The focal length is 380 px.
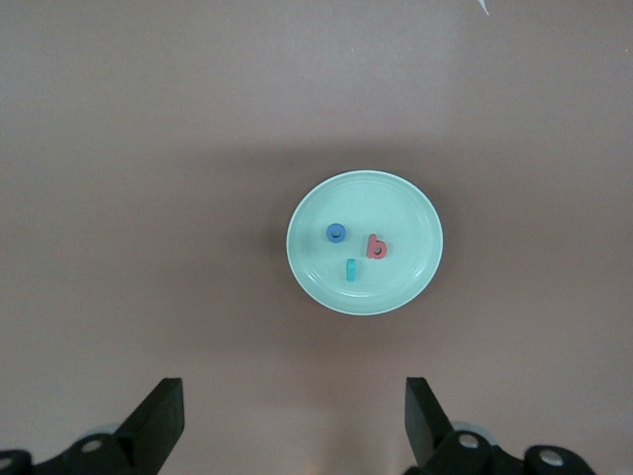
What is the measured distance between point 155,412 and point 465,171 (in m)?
0.441

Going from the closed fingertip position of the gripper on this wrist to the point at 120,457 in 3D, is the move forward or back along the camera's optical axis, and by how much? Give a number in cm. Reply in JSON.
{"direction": "back", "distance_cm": 6.5}

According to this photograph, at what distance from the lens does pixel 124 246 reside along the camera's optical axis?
0.525 metres

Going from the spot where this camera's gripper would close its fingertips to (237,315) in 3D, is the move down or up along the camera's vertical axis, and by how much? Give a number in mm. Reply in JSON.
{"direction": "down", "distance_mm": 44}

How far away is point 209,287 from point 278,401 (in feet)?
0.725

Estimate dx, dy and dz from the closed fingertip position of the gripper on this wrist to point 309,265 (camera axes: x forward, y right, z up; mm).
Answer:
(346, -4, 31)

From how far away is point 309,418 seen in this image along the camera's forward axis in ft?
2.027

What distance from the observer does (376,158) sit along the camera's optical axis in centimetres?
47.0

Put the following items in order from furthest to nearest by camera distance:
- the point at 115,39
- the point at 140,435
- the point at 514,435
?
1. the point at 514,435
2. the point at 115,39
3. the point at 140,435

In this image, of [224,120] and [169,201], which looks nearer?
[224,120]

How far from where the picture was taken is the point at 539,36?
416 mm

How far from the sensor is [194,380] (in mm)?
603

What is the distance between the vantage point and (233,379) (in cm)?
59.9

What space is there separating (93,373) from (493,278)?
62.4 cm

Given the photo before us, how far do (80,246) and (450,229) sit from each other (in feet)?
1.653

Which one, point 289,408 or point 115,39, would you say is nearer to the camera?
point 115,39

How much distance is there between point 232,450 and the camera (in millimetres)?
650

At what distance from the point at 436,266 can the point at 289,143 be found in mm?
240

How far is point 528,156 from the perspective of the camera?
462mm

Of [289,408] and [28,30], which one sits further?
[289,408]

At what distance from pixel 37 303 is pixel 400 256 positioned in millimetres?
534

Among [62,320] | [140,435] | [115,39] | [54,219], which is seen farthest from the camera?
[62,320]

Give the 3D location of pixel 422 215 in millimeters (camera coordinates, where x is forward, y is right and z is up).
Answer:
(478, 129, 33)

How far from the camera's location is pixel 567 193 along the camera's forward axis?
47.5 centimetres

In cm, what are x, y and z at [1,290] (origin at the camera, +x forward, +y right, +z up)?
(55.9, -46.8, -7.1)

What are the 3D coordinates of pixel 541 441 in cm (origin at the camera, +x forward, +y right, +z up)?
(61.7, 36.1, -32.5)

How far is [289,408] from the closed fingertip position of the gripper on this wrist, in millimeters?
495
